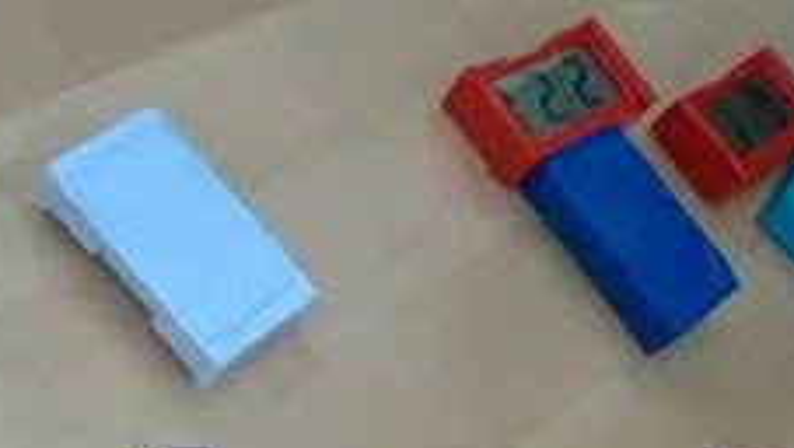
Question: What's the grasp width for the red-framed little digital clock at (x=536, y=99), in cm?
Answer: 3.1 cm

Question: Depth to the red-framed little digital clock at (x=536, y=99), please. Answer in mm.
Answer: 339 mm

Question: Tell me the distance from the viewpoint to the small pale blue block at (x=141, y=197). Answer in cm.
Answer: 26.7 cm

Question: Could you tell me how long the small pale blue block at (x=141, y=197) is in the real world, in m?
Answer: 0.063 m

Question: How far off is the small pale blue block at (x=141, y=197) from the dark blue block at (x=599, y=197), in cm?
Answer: 13.6 cm

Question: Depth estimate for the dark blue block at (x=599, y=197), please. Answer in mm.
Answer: 328 mm

